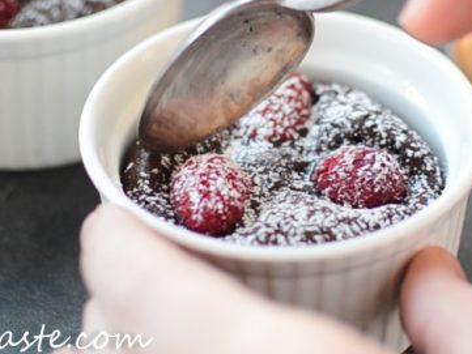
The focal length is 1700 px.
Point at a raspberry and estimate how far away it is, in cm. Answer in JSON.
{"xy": [360, 178], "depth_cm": 37.6}
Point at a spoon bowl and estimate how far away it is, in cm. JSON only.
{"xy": [224, 69], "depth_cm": 38.2}
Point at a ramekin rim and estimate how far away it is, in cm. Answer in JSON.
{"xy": [298, 251], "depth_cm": 34.3}
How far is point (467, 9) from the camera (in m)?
0.360
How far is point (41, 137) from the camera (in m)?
0.436
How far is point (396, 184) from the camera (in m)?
0.377
